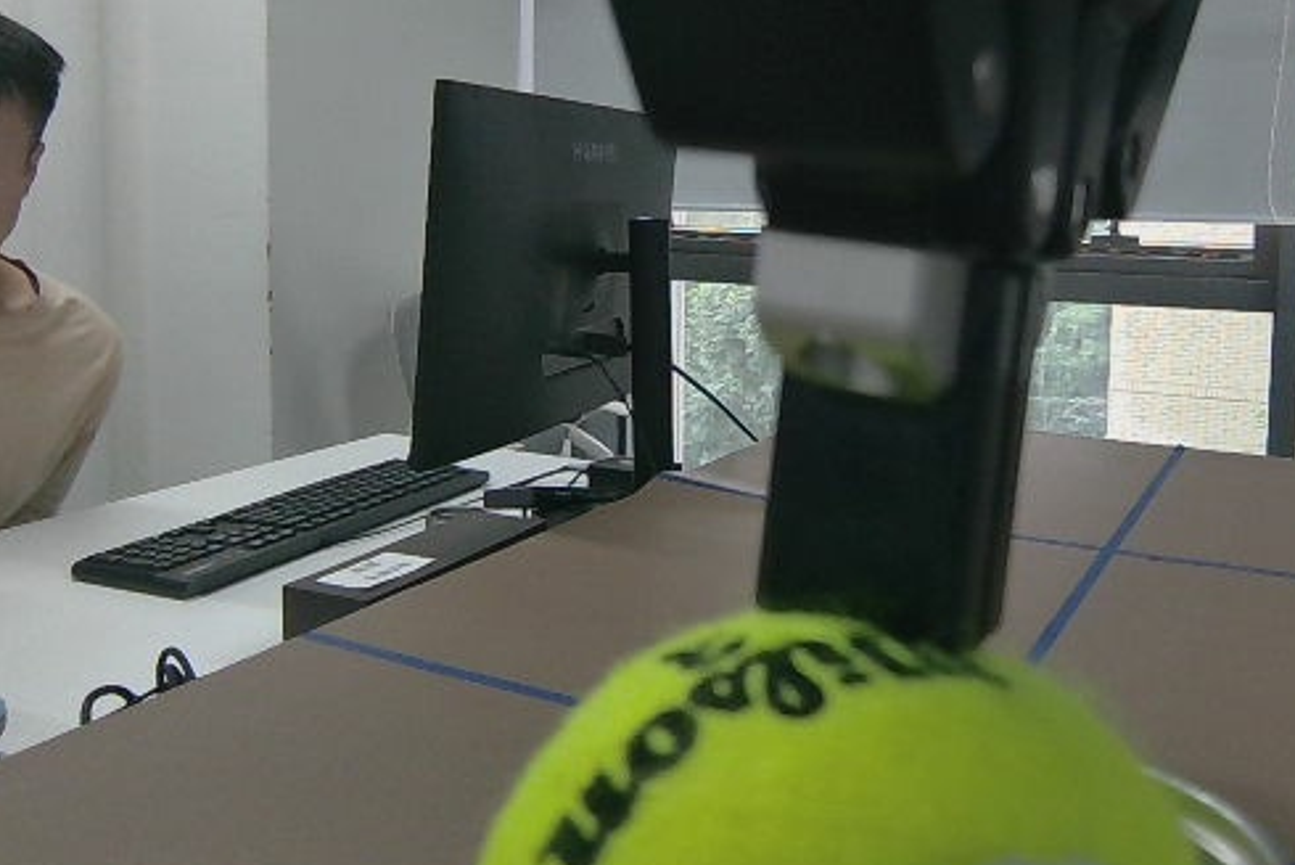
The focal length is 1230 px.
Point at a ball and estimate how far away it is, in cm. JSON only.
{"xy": [775, 757], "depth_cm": 13.5}
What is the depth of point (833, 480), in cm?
16.1
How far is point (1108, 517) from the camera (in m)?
1.02
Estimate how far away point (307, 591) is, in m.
0.91
